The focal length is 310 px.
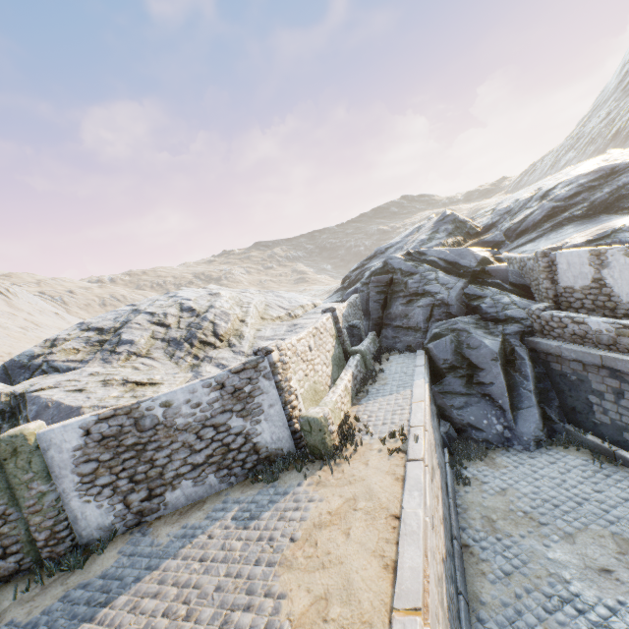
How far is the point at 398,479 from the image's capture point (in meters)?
6.72

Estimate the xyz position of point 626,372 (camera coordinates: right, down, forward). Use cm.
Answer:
(898, 168, 905)

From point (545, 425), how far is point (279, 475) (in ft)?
32.2

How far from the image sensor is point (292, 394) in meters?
8.77

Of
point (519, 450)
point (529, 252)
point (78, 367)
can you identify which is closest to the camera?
point (519, 450)

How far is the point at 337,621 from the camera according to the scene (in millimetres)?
4312

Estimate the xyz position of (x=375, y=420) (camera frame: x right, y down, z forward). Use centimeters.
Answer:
(186, 320, 952)

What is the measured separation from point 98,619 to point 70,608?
937mm

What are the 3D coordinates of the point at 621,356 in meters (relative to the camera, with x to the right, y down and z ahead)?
(8.79, 1.20, 9.00)

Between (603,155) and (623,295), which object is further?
(603,155)

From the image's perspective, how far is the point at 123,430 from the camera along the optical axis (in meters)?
7.66

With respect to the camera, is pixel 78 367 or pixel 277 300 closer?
pixel 78 367

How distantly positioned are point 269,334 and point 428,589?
12.7 meters

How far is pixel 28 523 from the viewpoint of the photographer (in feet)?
23.3

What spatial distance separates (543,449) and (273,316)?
14.6 metres

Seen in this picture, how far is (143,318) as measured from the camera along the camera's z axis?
16719 millimetres

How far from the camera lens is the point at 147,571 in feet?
20.4

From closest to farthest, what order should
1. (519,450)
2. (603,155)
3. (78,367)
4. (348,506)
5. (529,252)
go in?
(348,506), (519,450), (78,367), (529,252), (603,155)

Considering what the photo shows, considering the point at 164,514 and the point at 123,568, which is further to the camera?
the point at 164,514

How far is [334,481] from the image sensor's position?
727 cm

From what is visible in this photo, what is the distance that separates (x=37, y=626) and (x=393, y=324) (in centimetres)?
1507

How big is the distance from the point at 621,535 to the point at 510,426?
4.31 metres

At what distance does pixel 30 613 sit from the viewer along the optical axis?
238 inches
